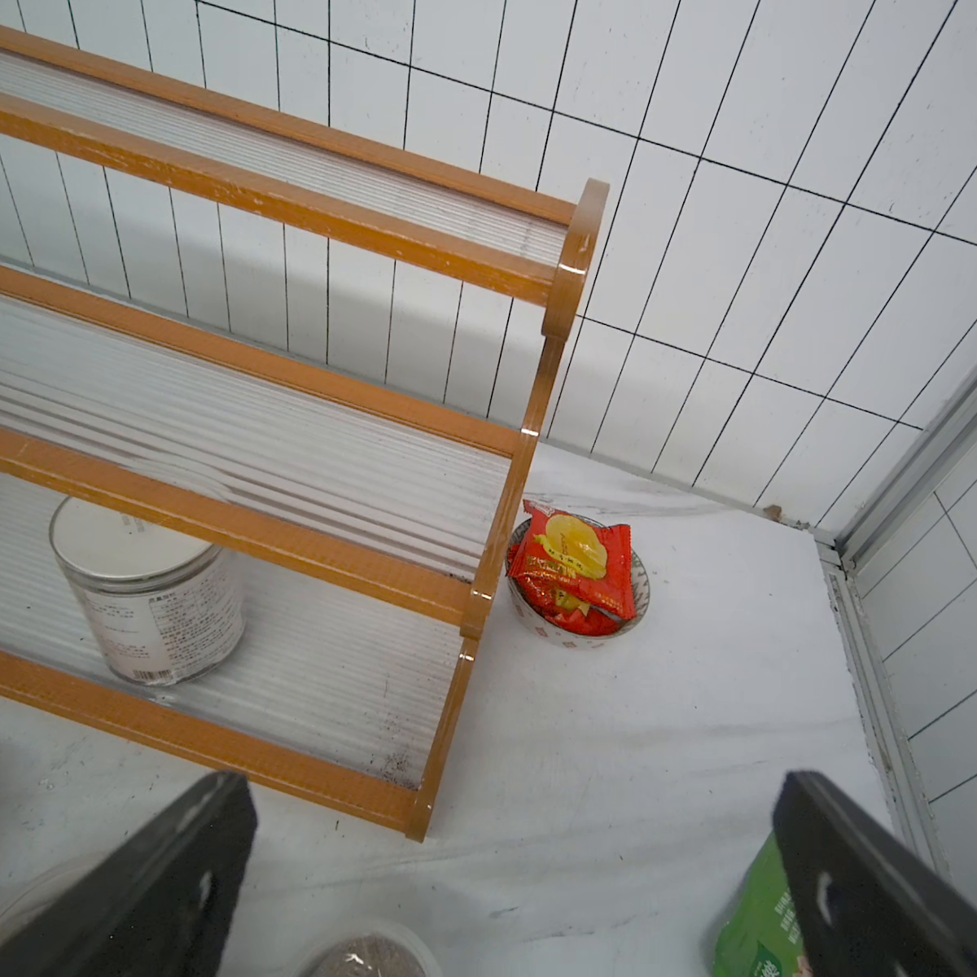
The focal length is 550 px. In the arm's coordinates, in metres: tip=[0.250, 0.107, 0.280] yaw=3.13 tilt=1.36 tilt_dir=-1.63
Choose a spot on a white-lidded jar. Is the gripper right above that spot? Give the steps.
White-lidded jar: at (158, 584)
Spot straight below the gripper: below the picture
Gap right in the picture ~ -0.163 m
Gap up in the picture ~ 0.152 m
Picture right, in the arm's axes = (cos(yaw), sin(yaw)) = (cos(3.13), sin(3.13)) = (-1.000, 0.012)
Picture up, in the arm's axes = (-sin(yaw), cos(yaw)) = (-0.012, -1.000)
Move = gap right * picture right + gap up * picture up = -0.163 * (-1.000, 0.012) + 0.152 * (-0.012, -1.000) = (0.161, -0.154) m
New position = tip + move = (0.250, 0.107) + (0.161, -0.154) = (0.411, -0.047) m
Length of the move = sqrt(0.161**2 + (-0.154)**2) = 0.223 m
Lined up (within 0.02 m)? 0.223 >= 0.02, so no
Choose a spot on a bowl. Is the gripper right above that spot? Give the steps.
Bowl: at (549, 633)
Spot straight below the gripper: below the picture
Gap right in the picture ~ 0.072 m
Gap up in the picture ~ 0.215 m
Picture right, in the arm's axes = (cos(yaw), sin(yaw)) = (cos(3.13), sin(3.13)) = (-1.000, 0.012)
Picture up, in the arm's axes = (-sin(yaw), cos(yaw)) = (-0.012, -1.000)
Move = gap right * picture right + gap up * picture up = 0.072 * (-1.000, 0.012) + 0.215 * (-0.012, -1.000) = (-0.075, -0.214) m
New position = tip + move = (0.250, 0.107) + (-0.075, -0.214) = (0.175, -0.107) m
Length of the move = sqrt((-0.075)**2 + (-0.214)**2) = 0.227 m
Lined up (within 0.02 m)? 0.227 >= 0.02, so no
